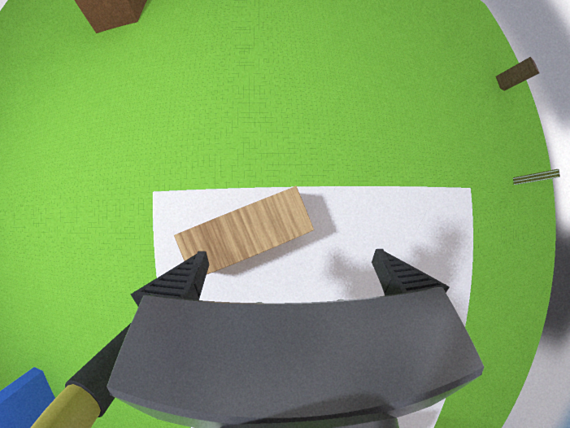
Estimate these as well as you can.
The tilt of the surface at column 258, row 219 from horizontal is 0°.
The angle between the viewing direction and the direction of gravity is 10°.
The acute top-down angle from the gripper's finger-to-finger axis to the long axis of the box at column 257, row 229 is 22°.
